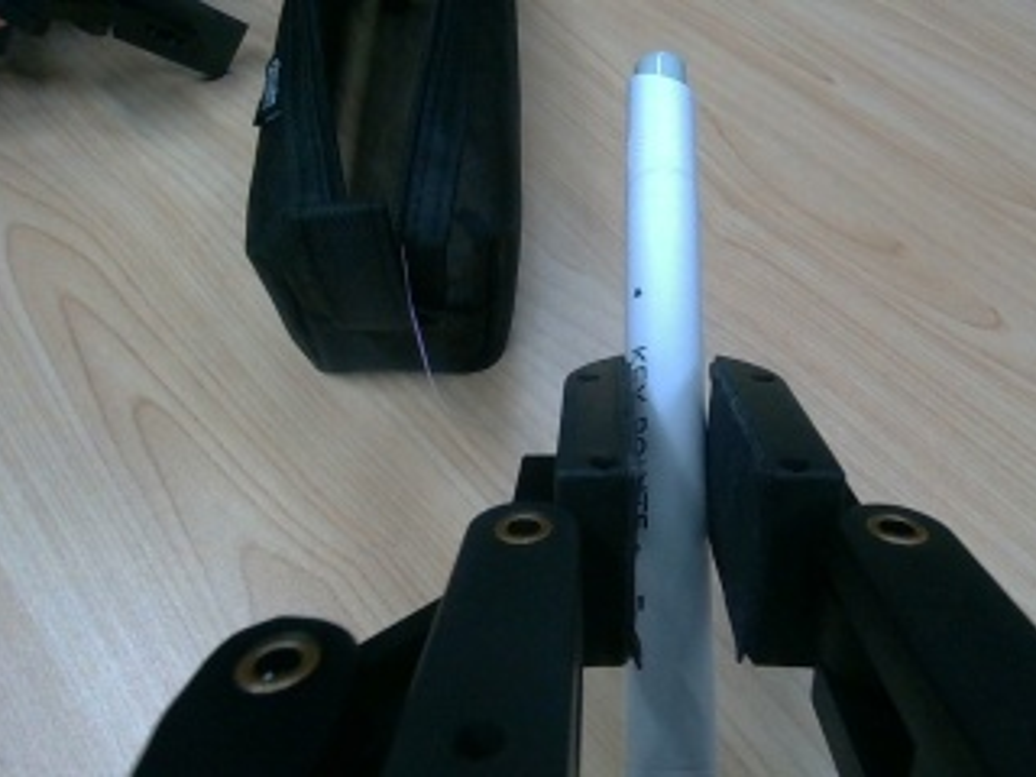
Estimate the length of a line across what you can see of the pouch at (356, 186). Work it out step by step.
Actual size ≈ 6.4 cm
Endpoints: (250, 186), (519, 186)
Size in the image = 519 - 250 = 269 px
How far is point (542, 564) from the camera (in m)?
0.067
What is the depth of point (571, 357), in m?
0.219
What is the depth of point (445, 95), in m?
0.175
